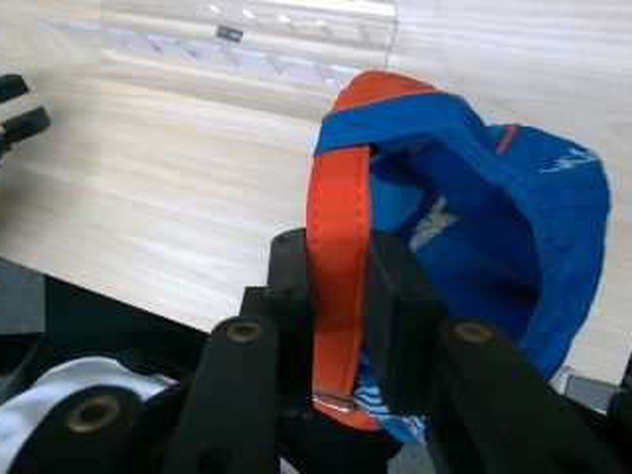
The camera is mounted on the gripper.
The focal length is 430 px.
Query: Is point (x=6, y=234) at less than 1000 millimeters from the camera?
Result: Yes.
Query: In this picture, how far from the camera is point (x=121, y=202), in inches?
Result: 16.9
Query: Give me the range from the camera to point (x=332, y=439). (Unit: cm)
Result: 45.6
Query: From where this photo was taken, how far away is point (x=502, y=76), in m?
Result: 0.332
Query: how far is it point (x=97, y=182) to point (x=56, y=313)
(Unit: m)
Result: 0.214
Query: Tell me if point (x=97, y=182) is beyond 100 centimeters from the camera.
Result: No.
